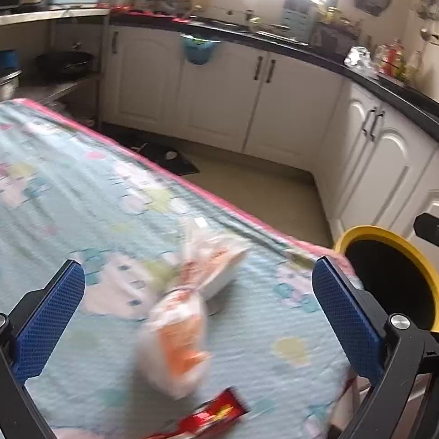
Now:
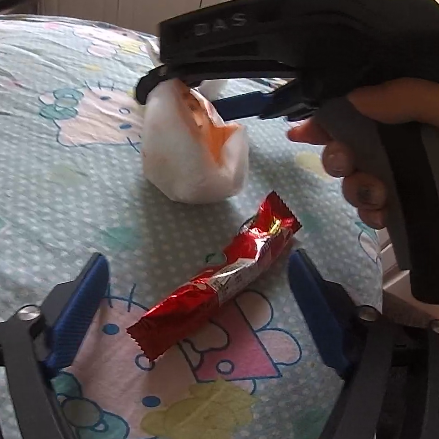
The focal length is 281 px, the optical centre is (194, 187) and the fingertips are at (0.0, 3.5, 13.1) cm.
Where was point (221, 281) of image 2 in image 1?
out of view
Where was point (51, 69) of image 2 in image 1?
[85, 221]
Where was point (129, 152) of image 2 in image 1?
[133, 328]
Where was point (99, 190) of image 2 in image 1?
[104, 357]
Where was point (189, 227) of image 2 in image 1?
[161, 399]
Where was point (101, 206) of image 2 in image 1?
[103, 370]
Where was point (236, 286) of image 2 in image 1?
out of view
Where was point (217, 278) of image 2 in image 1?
out of view
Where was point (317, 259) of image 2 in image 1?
[254, 435]
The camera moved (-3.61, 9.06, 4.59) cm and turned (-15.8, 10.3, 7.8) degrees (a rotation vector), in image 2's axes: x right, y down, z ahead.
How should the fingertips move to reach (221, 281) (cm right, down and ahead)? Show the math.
In image 1: out of view, so can't triangulate
Depth ≈ 11.1 cm
Right of the camera ≈ 1.1 cm
Down from the camera ≈ 3.9 cm
From the fingertips = (right, down, depth) − fingertips = (1.1, 3.9, 11.1) − (0.0, 3.5, 13.1) = (1.1, 0.4, -2.0) cm
If I closed now, would that point be between the fingertips? yes
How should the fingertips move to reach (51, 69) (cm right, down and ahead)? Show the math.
In image 1: (85, 221)
Lens distortion: too large to triangulate
Depth ≈ 22.3 cm
Right of the camera ≈ -13.5 cm
Down from the camera ≈ -11.1 cm
From the fingertips = (right, down, depth) − fingertips = (-13.5, -11.1, 22.3) − (0.0, 3.5, 13.1) = (-13.5, -14.6, 9.2) cm
If I closed now, would that point be between the fingertips? no
